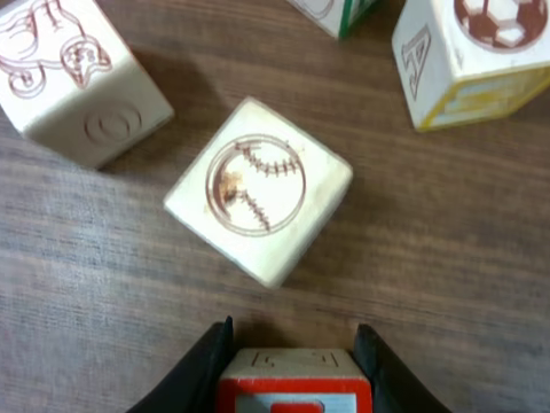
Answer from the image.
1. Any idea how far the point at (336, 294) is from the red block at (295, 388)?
38 millimeters
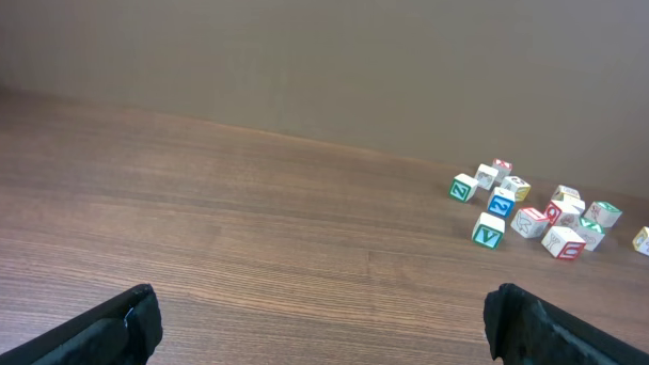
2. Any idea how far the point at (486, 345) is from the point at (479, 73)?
434 millimeters
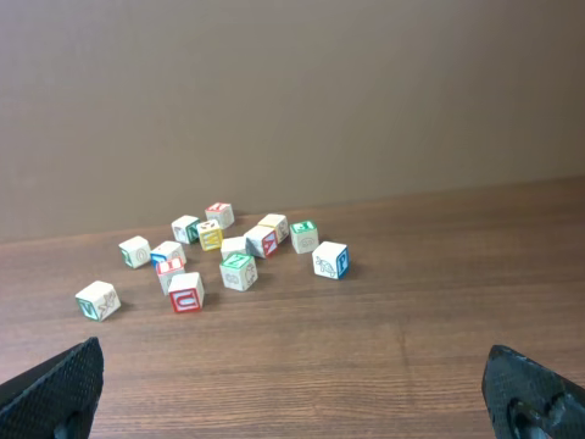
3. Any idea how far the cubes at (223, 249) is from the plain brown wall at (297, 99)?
244 millimeters
